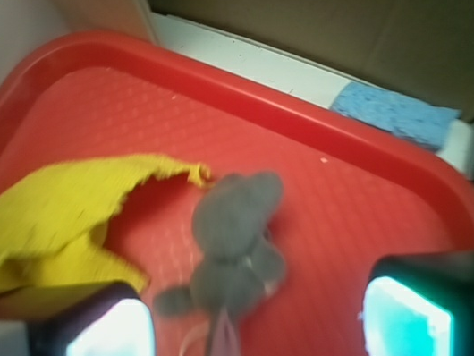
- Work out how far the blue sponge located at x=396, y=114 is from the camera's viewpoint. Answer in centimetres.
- Around 16.2 cm.
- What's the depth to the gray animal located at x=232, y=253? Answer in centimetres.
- Estimated at 11.7 cm.
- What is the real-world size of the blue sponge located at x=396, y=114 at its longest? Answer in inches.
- It measures roughly 2.5 in.
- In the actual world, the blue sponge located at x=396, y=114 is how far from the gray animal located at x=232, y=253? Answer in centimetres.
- I'd say 11.9 cm.
